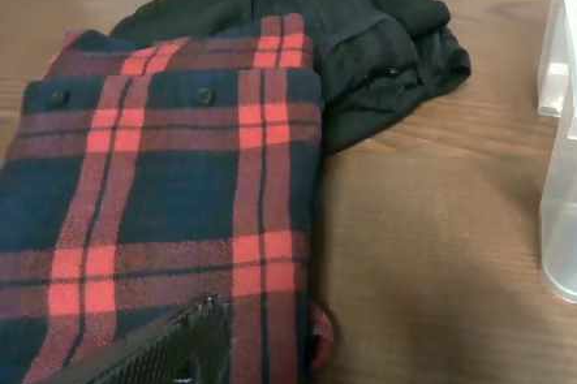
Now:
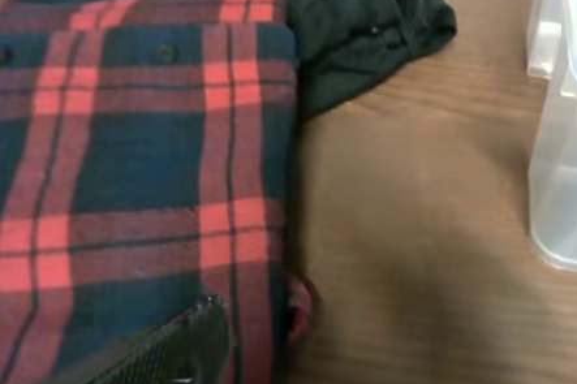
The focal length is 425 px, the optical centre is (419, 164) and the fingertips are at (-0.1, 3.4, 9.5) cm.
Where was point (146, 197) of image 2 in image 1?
[185, 229]
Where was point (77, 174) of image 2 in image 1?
[123, 208]
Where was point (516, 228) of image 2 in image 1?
[528, 262]
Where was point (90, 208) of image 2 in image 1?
[135, 239]
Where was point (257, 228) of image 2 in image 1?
[285, 259]
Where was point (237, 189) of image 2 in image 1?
[267, 222]
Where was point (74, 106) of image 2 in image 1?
[123, 144]
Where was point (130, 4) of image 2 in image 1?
[174, 51]
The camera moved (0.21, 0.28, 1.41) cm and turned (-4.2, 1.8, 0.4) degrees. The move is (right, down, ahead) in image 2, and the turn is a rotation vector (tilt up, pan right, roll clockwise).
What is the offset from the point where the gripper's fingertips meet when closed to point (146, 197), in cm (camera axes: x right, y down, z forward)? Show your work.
Match in image 1: (185, 229)
Lens distortion: small
Without the rotation = (185, 229) rotated by (4.2, -1.8, -0.4) degrees = (170, 200)
Disparity in x = 170 - 146 = 24 px
Pixels from centre = 170 - 419 = -249 px
Depth = (focal length * move right - pixels from centre * move ahead) / disparity = (425 * 0.21 - (-249) * 1.41) / 24 = (89.25 - (-351.09)) / 24 = 440.34 / 24 = 18.3 cm
Right of the camera = (x - centre x) * depth / focal length = (146 - 419) * 18.3 / 425 = -11.8 cm
Down from the camera = (y - centre y) * depth / focal length = (197 - 164) * 18.3 / 425 = 1.4 cm
From the fingertips = (right, down, depth) - fingertips = (-11.8, 1.4, 18.3) - (-0.1, 3.4, 9.5) = (-11.7, -2.0, 8.8) cm
If I closed now, would that point be between the fingertips? no
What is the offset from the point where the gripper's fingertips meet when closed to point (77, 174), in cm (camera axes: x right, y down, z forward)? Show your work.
Match in image 1: (123, 208)
Lens distortion: small
Without the rotation = (123, 208) rotated by (4.2, -1.8, -0.4) degrees = (105, 179)
Disparity in x = 105 - 77 = 28 px
Pixels from centre = 105 - 419 = -314 px
Depth = (focal length * move right - pixels from centre * move ahead) / disparity = (425 * 0.21 - (-314) * 1.41) / 28 = (89.25 - (-442.74)) / 28 = 531.99 / 28 = 19.0 cm
Right of the camera: about -15.6 cm
Down from the camera: about 0.5 cm
From the fingertips = (right, down, depth) - fingertips = (-15.6, 0.5, 19.0) - (-0.1, 3.4, 9.5) = (-15.5, -2.9, 9.5) cm
If I closed now, would that point be between the fingertips? no
